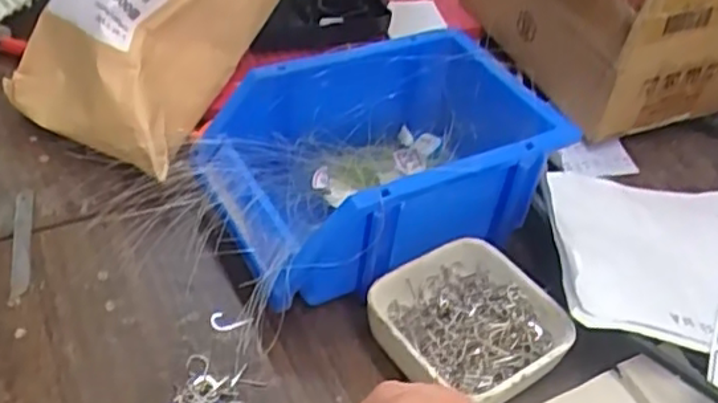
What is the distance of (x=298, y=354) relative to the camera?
37.0cm

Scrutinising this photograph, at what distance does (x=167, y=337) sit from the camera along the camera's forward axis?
1.216 feet

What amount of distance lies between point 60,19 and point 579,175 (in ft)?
1.116

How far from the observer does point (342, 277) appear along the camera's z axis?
1.205ft

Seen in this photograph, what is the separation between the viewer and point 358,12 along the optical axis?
0.547m

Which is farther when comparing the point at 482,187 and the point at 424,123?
the point at 424,123

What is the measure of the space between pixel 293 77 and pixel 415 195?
110 millimetres

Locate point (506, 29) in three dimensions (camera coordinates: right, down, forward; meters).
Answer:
(0.111, -0.129, 0.555)

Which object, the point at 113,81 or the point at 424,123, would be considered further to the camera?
the point at 424,123

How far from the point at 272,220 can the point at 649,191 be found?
0.857 feet

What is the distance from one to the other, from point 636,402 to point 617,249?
96mm

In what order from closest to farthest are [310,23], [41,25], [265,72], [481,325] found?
[481,325] < [265,72] < [41,25] < [310,23]

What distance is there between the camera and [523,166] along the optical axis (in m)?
0.381

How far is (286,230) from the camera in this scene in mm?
369

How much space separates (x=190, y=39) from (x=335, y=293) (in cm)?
17.7

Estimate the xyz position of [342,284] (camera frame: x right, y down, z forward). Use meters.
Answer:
(-0.009, 0.043, 0.382)

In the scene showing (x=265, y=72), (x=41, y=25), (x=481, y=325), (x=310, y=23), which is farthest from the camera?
(x=310, y=23)

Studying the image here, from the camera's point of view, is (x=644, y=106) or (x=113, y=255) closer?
(x=113, y=255)

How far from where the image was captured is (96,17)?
1.396 feet

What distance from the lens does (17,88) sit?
471 mm

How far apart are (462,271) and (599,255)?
79mm

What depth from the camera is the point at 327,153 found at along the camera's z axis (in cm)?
43.0

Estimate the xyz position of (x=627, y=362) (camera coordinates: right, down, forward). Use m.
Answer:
(0.136, 0.082, 0.373)
